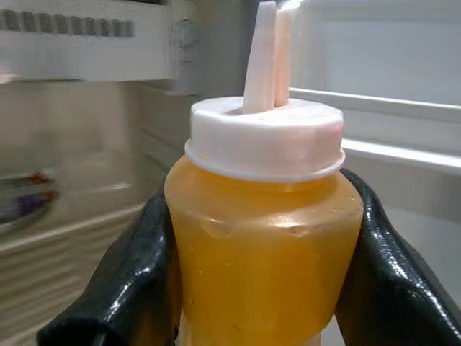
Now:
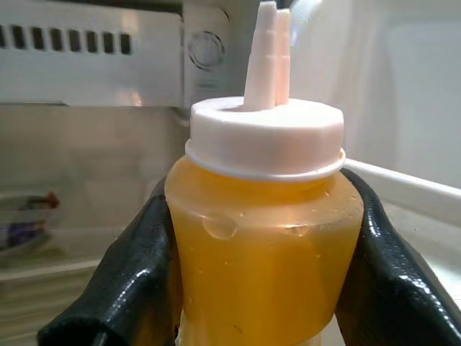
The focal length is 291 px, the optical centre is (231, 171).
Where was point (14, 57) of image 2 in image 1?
[24, 39]
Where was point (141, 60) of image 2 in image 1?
[131, 44]
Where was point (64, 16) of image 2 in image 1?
[69, 4]
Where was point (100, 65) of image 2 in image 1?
[99, 48]
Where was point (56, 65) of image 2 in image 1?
[62, 47]
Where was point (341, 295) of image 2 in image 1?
on the gripper
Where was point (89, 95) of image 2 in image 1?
[89, 73]
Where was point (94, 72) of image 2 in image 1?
[94, 53]
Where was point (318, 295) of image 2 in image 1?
on the gripper
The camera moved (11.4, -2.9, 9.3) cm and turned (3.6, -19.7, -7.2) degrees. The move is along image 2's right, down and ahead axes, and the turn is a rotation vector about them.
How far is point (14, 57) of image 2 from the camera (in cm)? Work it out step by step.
In image 1: (24, 39)
Lens distortion: small
Corrected for the turn = (24, 39) rotated by (-3.6, 19.7, 7.2) degrees = (165, 63)
Shift in x = 165 - 14 = 151 px
Pixels from centre = 165 - 231 = -66 px
Depth = (focal length · move right - pixels from centre · move ahead) / shift = (291 · 11.4 - (-66) · 9.3) / 151 = (3317.4 - (-613.8)) / 151 = 3931.2 / 151 = 26.0 cm
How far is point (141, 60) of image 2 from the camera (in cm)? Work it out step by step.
In image 1: (131, 44)
Lens distortion: small
Corrected for the turn = (131, 44) rotated by (-3.6, 19.7, 7.2) degrees = (250, 66)
Shift in x = 250 - 141 = 109 px
Pixels from centre = 250 - 231 = 19 px
Depth = (focal length · move right - pixels from centre · move ahead) / shift = (291 · 11.4 - 19 · 9.3) / 109 = (3317.4 - 176.7) / 109 = 3140.7 / 109 = 28.8 cm
